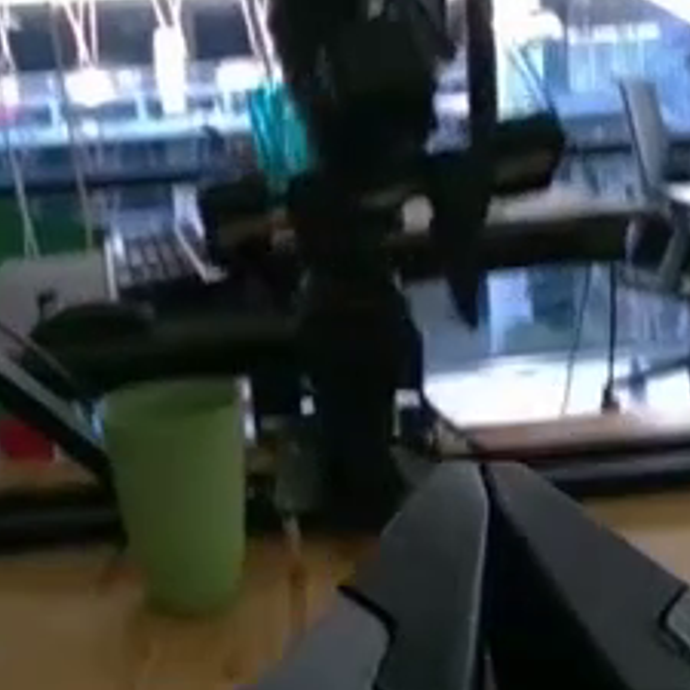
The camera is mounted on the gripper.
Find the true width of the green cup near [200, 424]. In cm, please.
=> About 7.0 cm.
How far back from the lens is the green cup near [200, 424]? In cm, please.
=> About 56.0 cm.
